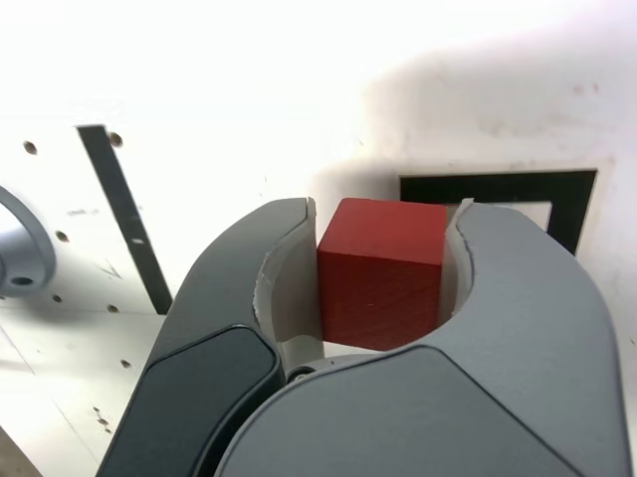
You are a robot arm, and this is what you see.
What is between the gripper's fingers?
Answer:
A red cube
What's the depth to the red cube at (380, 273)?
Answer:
4.5 inches
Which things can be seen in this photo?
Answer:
Gray gripper, red block, black strips, white surface with holes, rounded gray object at left edge
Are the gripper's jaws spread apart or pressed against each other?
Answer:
Spread apart
